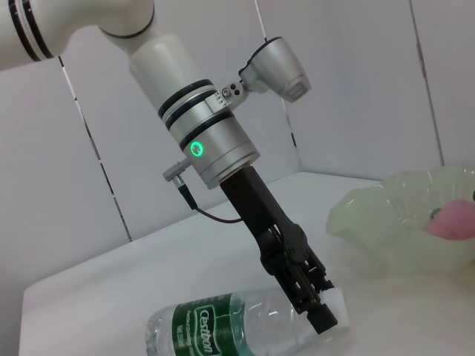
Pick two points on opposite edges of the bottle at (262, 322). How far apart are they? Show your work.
Real size ≈ 17.8 cm
Opposite edges: (148, 322), (348, 322)
Apparent size = 348 - 148 = 200 px
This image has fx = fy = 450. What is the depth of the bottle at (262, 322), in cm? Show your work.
Distance = focal length * real size / apparent size = 450 * 17.8 / 200 = 40.0 cm
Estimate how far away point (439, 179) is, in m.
0.567
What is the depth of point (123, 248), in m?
0.861
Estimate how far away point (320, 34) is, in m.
0.782
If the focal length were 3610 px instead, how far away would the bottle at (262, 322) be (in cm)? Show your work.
Distance = focal length * real size / apparent size = 3610 * 17.8 / 200 = 321.3 cm
